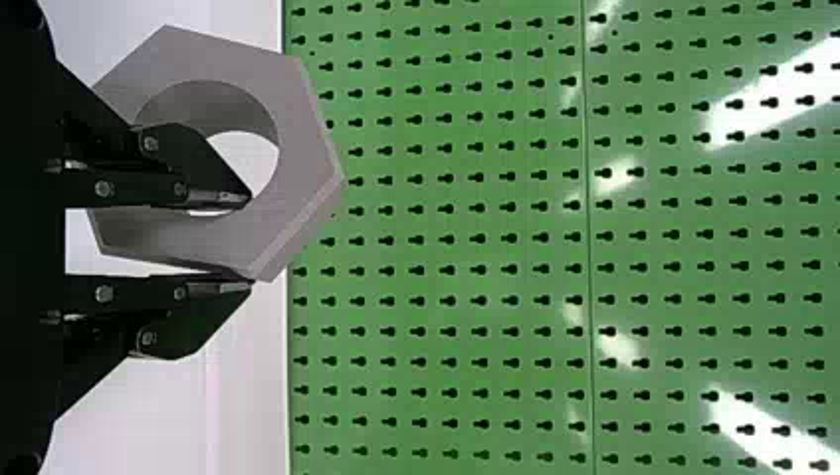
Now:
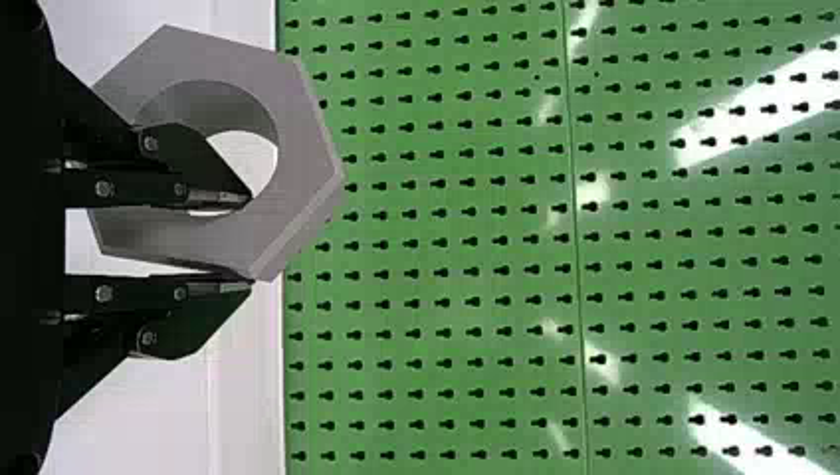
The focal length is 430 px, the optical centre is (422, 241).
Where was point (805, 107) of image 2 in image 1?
out of view
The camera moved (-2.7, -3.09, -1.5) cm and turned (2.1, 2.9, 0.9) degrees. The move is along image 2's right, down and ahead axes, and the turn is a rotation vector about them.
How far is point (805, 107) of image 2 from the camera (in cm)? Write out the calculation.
Match in image 1: out of view, so can't triangulate
Depth ≈ 71.8 cm
